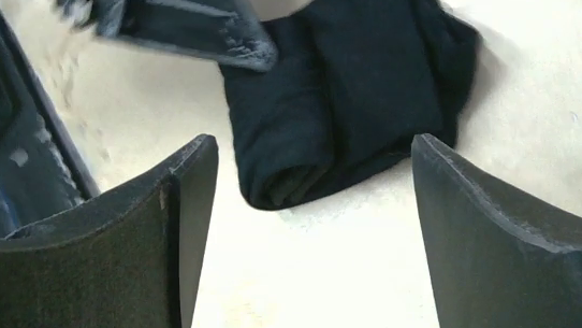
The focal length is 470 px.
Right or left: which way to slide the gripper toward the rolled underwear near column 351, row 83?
right
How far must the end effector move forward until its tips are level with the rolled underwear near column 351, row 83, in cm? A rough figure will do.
6
